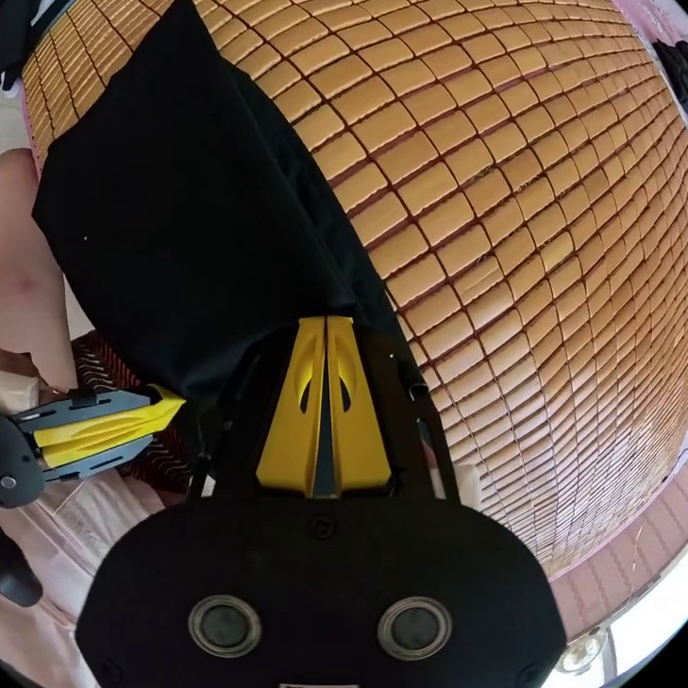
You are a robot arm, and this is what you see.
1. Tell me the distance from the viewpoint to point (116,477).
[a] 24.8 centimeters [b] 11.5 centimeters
[a] 24.8 centimeters
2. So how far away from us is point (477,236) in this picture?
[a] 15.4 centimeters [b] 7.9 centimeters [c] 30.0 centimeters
[a] 15.4 centimeters
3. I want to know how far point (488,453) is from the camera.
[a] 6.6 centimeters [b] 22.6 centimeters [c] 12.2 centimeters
[b] 22.6 centimeters
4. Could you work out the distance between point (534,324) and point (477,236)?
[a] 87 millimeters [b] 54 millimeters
[a] 87 millimeters
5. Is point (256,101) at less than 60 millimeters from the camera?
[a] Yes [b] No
[b] No
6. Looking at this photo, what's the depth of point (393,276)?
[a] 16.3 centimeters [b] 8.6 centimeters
[a] 16.3 centimeters
